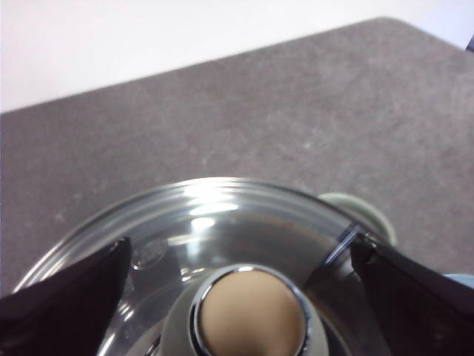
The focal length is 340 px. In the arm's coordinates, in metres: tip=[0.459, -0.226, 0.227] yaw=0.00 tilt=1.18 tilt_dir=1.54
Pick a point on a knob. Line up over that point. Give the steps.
Knob: pixel (251, 315)
Spot straight below the gripper: (239, 270)
Offset right in the image ≈ 0.004 m
Offset up in the image ≈ -0.019 m
Image right, in the arm's axes = (cos(yaw), sin(yaw)) = (cos(0.00), sin(0.00)) = (1.000, 0.000)
Image up, in the arm's axes = (-sin(yaw), cos(yaw)) = (0.000, 1.000)
Move = offset right × image right + offset up × image up = 0.004 × (1.000, 0.000) + (-0.019) × (0.000, 1.000) = (0.004, -0.019) m
Target = tip + move = (0.459, -0.226) + (0.004, -0.019) = (0.463, -0.245) m
Length of the move = √(0.004² + (-0.019)²) = 0.019 m
Already lined up (within 0.02 m)? 0.019 < 0.02, so yes
